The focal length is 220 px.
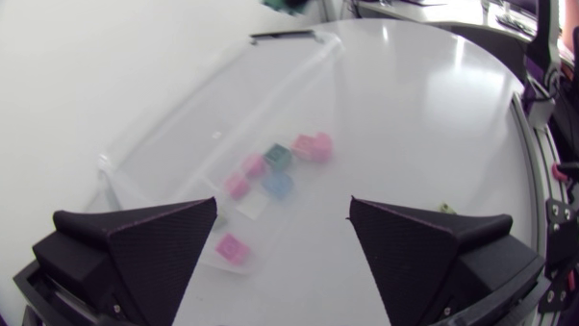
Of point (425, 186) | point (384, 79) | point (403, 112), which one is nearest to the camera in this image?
point (425, 186)

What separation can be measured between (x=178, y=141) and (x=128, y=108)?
1.249 feet

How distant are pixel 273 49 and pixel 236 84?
0.085 metres

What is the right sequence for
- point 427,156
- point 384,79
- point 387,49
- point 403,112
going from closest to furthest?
point 427,156 < point 403,112 < point 384,79 < point 387,49

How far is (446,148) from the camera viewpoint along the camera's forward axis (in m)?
0.284

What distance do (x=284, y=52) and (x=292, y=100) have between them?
0.473ft

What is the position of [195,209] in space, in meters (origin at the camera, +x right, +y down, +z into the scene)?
(-0.038, 0.019, 0.081)

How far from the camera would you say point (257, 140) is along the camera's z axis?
0.145 meters

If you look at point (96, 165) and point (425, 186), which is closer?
point (425, 186)

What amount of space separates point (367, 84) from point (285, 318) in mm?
458

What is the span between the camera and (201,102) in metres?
0.284

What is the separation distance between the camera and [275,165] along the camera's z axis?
1.069ft

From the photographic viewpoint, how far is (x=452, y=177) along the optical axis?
252 mm

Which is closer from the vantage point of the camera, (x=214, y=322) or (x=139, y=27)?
(x=214, y=322)

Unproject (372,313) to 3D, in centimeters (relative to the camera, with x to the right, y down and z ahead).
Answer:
(9.0, 16.4, 18.2)

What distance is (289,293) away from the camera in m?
0.221

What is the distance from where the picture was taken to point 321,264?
0.772ft

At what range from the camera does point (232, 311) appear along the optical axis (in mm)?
217

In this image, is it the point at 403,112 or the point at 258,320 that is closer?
the point at 258,320

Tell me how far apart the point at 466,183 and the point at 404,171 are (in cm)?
10.4

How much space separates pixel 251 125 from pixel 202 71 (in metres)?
0.195

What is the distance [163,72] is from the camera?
20.97 inches

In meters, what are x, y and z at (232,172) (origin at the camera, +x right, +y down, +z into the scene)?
(-0.036, 0.006, 0.133)
